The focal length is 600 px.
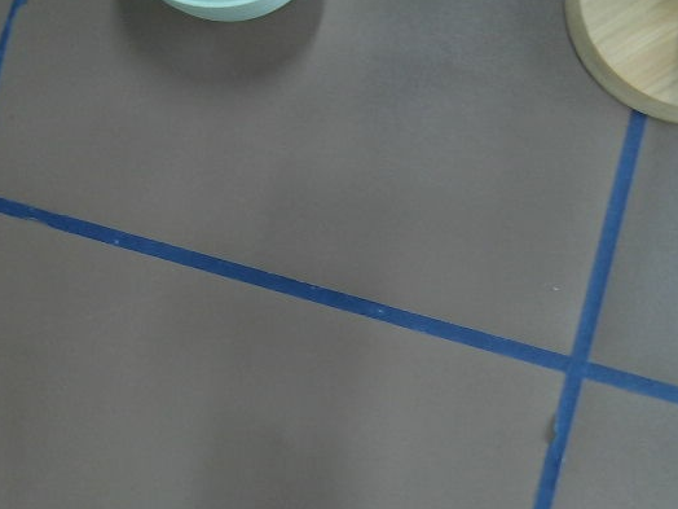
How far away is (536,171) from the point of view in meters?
0.371

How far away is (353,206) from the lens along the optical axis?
0.372m

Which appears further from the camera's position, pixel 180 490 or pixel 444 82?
pixel 444 82

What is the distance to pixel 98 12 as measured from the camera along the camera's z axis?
393mm

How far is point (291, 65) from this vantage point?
384 mm

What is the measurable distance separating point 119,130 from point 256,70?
96 millimetres

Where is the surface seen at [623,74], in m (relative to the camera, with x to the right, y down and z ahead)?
(0.169, -0.107, 0.364)

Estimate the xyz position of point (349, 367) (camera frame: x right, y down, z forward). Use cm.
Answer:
(0.7, 6.8, 36.0)

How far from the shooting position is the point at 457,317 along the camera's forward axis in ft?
1.186

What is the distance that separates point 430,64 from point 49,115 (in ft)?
0.810

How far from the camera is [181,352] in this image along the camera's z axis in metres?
0.365

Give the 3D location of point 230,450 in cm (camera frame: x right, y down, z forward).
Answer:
(-6.5, 11.8, 35.7)

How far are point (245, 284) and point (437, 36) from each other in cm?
19.7

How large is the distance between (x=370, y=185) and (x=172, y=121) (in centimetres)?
13.3

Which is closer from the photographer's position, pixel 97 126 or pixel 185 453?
pixel 185 453

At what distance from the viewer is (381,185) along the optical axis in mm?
373

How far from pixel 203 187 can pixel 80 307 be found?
0.108 meters

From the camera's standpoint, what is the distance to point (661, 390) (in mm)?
353

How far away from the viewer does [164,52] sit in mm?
388

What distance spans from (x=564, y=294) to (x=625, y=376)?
5.8 centimetres
